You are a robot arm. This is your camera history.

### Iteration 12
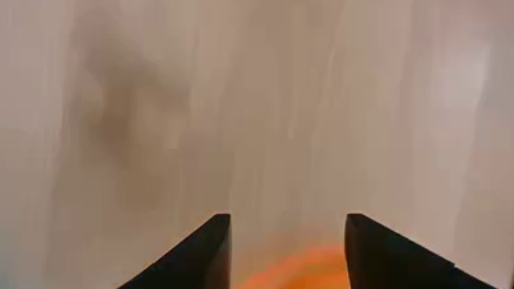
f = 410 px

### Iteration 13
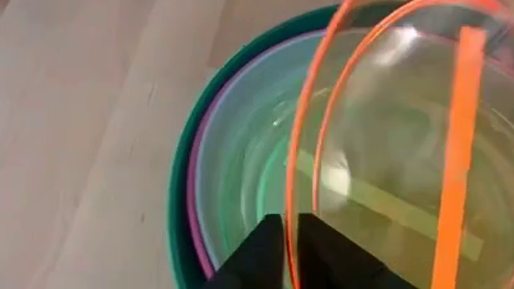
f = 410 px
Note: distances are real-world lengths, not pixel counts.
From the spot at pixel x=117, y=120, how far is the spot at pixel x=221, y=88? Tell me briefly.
My estimate is 7.6 cm.

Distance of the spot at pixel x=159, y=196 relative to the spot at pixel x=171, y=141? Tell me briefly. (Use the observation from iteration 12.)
About 2.3 cm.

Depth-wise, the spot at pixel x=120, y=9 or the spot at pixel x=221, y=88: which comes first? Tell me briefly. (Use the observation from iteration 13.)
The spot at pixel x=221, y=88.

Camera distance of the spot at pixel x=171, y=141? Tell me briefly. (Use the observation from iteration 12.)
16.6 cm from the camera.

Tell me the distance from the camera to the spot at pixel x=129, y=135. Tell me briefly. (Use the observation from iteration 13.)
Maybe 23.5 cm.

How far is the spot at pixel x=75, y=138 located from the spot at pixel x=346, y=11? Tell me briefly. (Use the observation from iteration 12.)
Close to 12.5 cm.

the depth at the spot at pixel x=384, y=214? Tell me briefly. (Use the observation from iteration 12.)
Depth: 20.0 cm.

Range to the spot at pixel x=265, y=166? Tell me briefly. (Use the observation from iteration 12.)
It's about 17.9 cm away.

